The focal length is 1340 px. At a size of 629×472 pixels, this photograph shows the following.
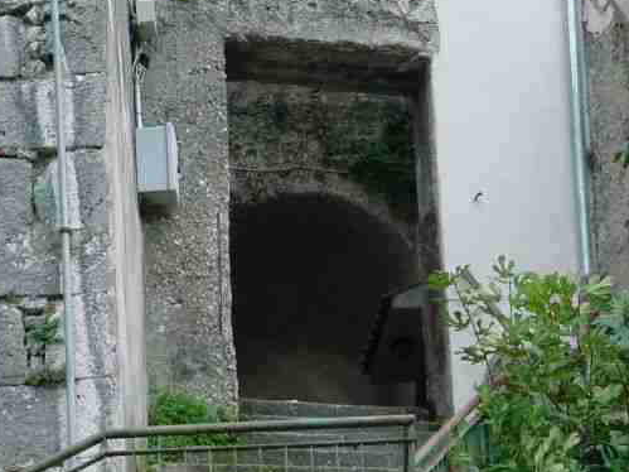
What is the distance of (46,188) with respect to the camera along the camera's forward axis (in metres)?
5.00

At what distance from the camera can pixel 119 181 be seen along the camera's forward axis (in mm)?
5682

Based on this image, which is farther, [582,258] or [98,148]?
[582,258]

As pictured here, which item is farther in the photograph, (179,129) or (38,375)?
(179,129)

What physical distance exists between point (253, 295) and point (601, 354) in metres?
7.94

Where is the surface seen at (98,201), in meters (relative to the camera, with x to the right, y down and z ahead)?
(-0.80, -0.13, 4.99)

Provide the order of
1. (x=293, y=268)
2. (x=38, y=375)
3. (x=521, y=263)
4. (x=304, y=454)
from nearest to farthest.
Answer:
(x=38, y=375) < (x=304, y=454) < (x=521, y=263) < (x=293, y=268)

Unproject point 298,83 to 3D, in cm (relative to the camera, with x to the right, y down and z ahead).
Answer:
(-11, -103, 909)

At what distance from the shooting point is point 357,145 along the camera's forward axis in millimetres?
11228

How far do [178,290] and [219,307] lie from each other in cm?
26

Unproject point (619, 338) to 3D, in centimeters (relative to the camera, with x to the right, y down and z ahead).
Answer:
(120, 40, 529)

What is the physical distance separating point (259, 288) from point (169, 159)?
587cm

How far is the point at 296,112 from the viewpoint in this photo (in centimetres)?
1150

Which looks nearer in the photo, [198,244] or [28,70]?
[28,70]

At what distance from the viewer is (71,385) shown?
188 inches

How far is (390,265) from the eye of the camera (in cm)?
1199

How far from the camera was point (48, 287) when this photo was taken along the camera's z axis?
489 cm

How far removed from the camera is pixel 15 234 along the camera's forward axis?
4944 millimetres

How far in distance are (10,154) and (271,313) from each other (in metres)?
8.36

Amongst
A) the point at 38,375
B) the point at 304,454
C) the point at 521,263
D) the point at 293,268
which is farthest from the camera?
the point at 293,268

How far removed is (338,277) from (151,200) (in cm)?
543

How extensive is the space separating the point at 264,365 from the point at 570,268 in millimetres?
5173

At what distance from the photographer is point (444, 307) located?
7.37 meters
